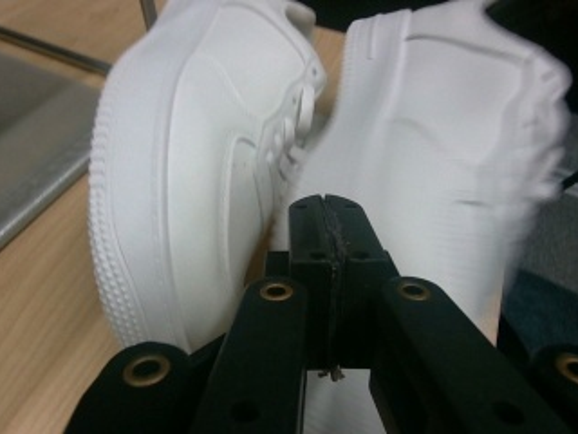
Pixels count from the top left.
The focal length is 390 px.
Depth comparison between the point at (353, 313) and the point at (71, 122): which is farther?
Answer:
The point at (71, 122)
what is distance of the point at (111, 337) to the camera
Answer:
20.5 centimeters
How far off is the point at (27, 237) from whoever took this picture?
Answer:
23.8 centimeters
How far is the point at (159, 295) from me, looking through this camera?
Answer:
12.6 centimeters
